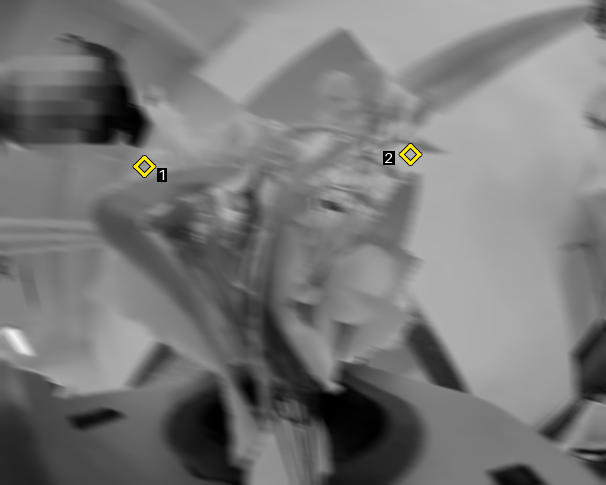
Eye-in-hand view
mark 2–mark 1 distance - 161.0 cm.
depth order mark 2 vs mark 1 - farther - Mark 1.
